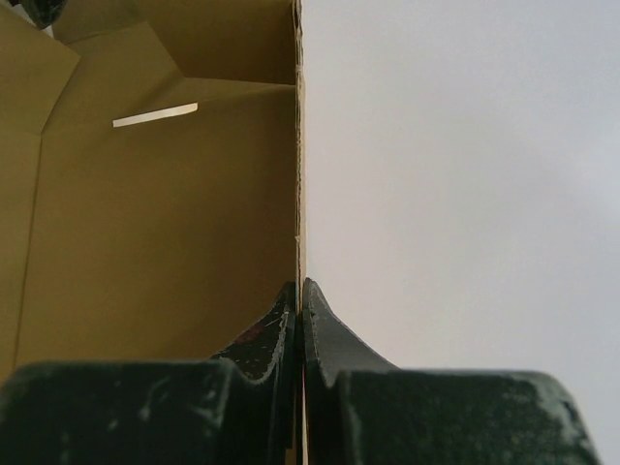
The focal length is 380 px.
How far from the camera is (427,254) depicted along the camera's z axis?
57.9cm

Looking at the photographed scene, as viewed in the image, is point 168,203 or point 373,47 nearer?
point 168,203

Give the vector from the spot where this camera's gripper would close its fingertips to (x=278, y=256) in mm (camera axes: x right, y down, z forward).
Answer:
(-13, -9, 49)

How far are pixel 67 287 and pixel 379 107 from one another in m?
0.43

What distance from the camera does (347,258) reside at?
627mm

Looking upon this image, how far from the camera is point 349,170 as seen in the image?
564 millimetres

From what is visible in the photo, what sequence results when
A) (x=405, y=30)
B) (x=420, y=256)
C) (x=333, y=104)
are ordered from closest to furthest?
(x=405, y=30)
(x=333, y=104)
(x=420, y=256)

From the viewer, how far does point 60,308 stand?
0.22m

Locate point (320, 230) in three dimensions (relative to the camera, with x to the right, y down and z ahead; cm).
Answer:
(1.7, -0.9, 62.0)

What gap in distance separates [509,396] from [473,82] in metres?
0.52

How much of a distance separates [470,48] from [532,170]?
6.78 inches

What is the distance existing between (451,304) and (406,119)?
296 millimetres

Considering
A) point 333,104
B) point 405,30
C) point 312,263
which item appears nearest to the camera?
point 405,30

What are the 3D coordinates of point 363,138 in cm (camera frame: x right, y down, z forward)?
(7.6, -13.8, 53.8)

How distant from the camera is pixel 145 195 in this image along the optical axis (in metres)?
0.22

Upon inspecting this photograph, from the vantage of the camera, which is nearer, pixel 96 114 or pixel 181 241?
pixel 181 241

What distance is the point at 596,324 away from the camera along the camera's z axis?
0.54 meters

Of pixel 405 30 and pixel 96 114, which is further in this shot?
pixel 405 30

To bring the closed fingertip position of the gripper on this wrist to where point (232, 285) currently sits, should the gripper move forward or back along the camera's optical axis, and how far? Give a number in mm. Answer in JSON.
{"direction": "forward", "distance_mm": 53}

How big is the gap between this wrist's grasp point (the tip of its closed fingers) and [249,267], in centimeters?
6.0

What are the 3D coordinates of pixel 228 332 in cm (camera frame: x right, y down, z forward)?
(-4.3, 5.1, 19.9)

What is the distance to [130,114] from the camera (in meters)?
0.23

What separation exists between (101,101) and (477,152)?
17.36 inches

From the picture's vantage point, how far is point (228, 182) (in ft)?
0.70

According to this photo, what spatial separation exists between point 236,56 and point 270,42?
0.92 inches

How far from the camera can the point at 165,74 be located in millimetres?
229

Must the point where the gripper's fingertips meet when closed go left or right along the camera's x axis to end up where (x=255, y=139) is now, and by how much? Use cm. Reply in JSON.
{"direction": "left", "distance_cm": 2.7}
